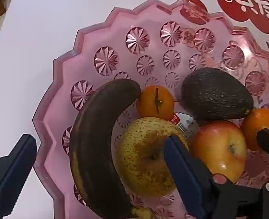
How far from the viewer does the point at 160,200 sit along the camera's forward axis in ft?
0.61

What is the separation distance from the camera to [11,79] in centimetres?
21.4

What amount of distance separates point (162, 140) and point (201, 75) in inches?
3.11

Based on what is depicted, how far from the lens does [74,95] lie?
0.17m

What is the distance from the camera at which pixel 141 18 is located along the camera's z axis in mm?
195

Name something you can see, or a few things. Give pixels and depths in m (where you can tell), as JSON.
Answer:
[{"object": "yellow pear", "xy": [144, 158], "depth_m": 0.152}, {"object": "larger orange", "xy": [257, 125], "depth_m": 0.176}, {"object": "dark overripe banana", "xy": [99, 148], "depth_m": 0.143}, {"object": "avocado", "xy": [215, 93], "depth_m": 0.182}, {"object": "pink glass tray", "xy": [125, 22]}, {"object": "red apple", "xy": [222, 148], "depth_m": 0.163}]

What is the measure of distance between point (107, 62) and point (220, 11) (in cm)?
25.3

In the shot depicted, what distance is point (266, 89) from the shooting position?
20.5 centimetres

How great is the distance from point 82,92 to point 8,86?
11.4 centimetres

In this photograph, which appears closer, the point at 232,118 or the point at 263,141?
the point at 263,141

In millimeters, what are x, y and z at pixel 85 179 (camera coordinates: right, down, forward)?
(-32, 50, 131)

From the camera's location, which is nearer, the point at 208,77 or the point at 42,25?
the point at 208,77

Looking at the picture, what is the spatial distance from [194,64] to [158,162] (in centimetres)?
13.3

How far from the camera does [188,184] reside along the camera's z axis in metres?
0.08

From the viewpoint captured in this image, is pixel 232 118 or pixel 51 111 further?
pixel 232 118

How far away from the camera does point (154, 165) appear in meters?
0.15

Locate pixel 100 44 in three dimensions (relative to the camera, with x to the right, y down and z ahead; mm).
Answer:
(-31, -62, 183)

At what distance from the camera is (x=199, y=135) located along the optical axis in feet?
0.59
